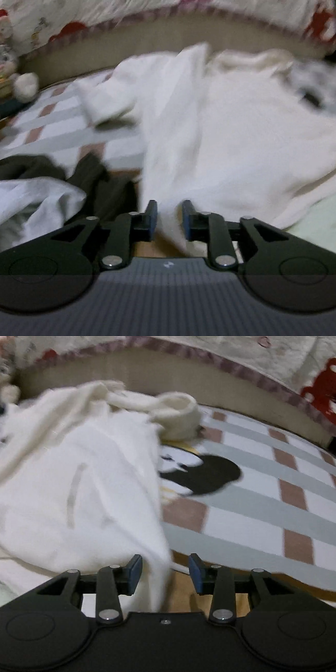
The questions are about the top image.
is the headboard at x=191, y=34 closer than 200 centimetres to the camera yes
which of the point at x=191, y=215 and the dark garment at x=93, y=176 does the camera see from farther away Probably the dark garment at x=93, y=176.
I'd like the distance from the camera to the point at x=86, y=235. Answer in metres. Maybe 0.076 metres.
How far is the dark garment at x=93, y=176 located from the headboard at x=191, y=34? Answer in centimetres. Around 67.6 centimetres.
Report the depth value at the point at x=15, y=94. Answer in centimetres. Approximately 55.9 centimetres.
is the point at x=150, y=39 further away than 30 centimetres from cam yes
